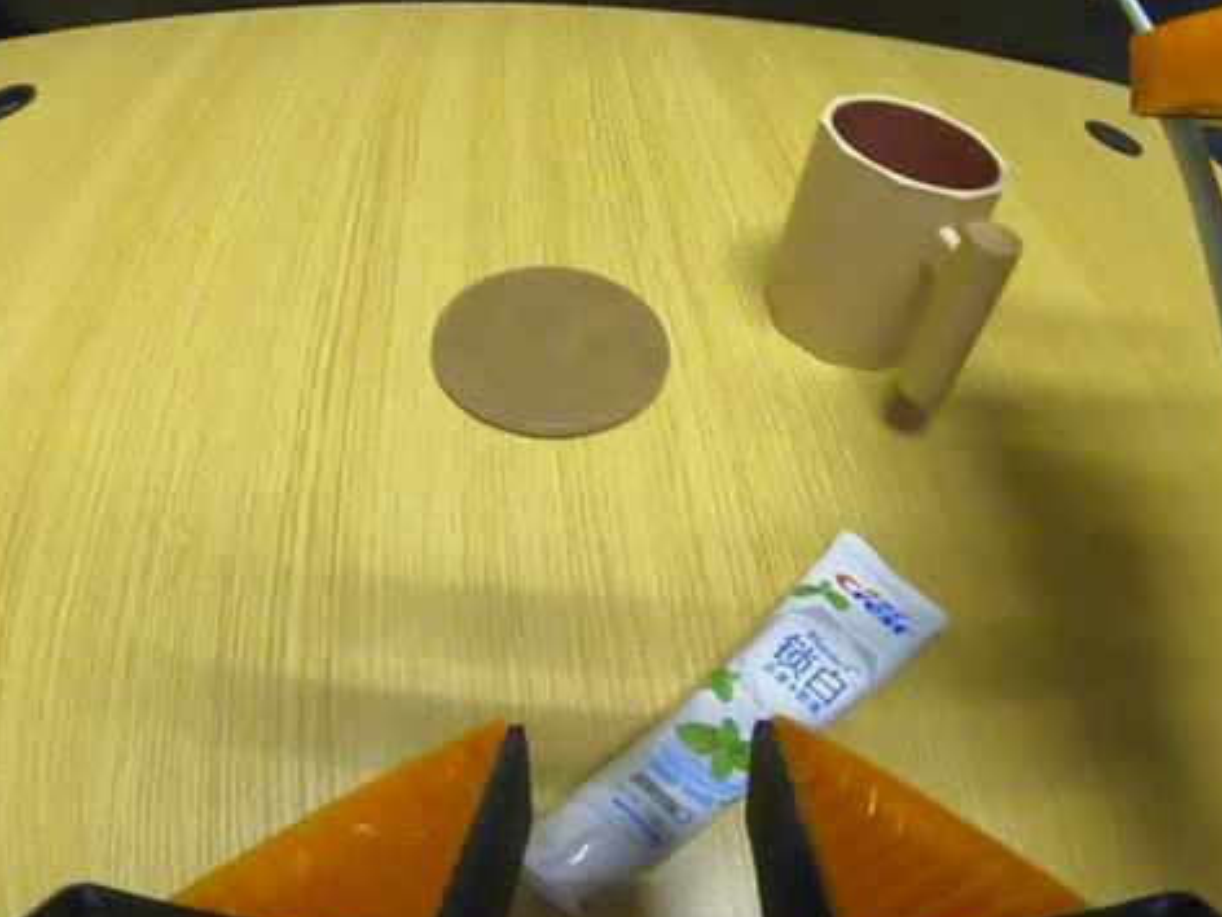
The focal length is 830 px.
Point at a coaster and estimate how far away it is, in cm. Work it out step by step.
Pixel: (550, 345)
Edge pixels: (433, 352), (666, 352)
Size in the image = 666 - 433 = 233 px
Real size ~ 10.0 cm
Depth = focal length * real size / size in the image = 830 * 10.0 / 233 = 35.6 cm
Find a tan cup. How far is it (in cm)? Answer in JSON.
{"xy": [894, 255], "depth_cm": 32.2}
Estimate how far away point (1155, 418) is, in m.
0.382
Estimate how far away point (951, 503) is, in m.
0.328
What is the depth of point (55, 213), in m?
0.354
